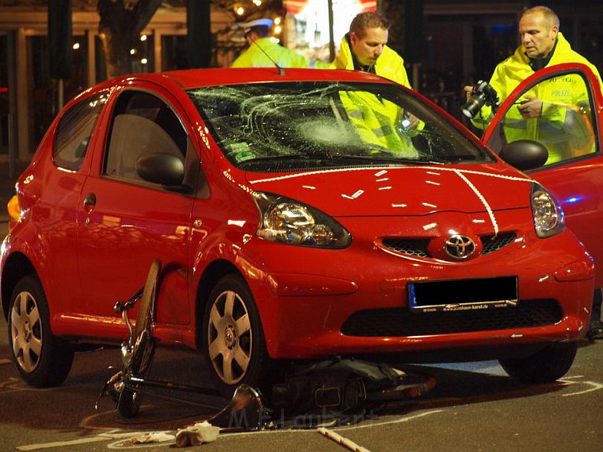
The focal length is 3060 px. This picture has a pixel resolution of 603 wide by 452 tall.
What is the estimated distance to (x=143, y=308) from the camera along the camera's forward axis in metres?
13.6

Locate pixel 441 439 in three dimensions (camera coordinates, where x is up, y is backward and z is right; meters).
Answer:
(-0.81, -11.66, 0.53)

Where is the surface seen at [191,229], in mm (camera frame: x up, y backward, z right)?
(-15, -13414, -482)

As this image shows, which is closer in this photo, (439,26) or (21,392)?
(21,392)

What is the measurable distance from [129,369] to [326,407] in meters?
1.13

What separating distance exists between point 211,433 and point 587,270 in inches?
90.1

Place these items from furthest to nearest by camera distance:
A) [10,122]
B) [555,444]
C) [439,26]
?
[439,26] > [10,122] > [555,444]

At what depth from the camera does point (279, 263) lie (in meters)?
12.3

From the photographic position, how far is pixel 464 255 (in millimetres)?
12656

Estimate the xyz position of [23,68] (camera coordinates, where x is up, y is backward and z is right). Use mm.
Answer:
(3095, -60285, -5474)

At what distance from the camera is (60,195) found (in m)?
15.6

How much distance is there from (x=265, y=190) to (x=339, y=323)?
0.84 meters

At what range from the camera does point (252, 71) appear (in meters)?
15.5

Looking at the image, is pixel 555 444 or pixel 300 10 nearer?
pixel 555 444

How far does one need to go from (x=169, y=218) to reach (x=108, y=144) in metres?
1.75

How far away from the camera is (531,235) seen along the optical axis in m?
13.1

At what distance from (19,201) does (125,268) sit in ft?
7.81

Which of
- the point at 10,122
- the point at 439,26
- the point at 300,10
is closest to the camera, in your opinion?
the point at 300,10

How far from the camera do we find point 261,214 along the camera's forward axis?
41.6ft

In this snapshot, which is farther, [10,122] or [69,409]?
[10,122]

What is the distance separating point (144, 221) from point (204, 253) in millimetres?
958

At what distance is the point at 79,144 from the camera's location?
15.9 m

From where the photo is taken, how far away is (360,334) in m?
12.5
